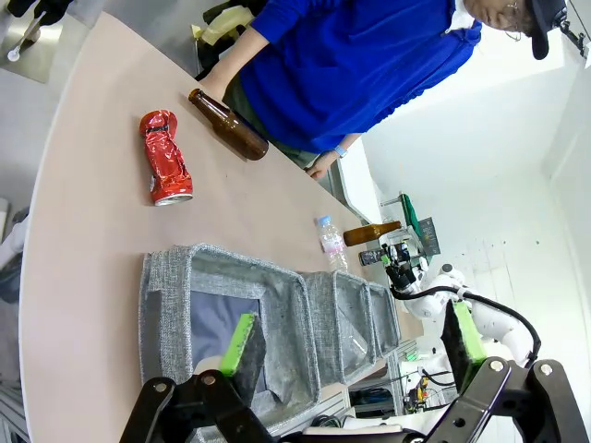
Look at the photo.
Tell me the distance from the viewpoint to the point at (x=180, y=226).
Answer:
44.5 cm.
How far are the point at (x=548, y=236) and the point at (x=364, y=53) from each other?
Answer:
351.7 cm.
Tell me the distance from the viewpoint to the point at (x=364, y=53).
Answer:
68.8 cm.
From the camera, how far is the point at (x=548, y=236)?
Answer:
295.6 cm.
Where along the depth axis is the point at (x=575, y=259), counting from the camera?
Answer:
275.1 cm.
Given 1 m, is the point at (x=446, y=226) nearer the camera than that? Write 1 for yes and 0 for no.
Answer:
0
